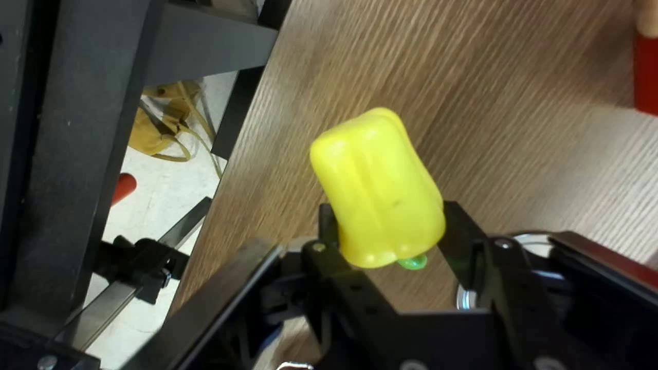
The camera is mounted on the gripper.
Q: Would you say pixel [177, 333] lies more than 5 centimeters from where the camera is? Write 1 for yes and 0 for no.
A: 1
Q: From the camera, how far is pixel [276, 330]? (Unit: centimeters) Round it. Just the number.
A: 12
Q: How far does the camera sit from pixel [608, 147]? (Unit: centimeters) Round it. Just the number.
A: 25
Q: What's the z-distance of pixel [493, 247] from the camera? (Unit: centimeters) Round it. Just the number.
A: 12
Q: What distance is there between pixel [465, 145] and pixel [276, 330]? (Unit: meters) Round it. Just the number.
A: 0.19
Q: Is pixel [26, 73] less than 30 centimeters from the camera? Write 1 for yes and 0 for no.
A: 1
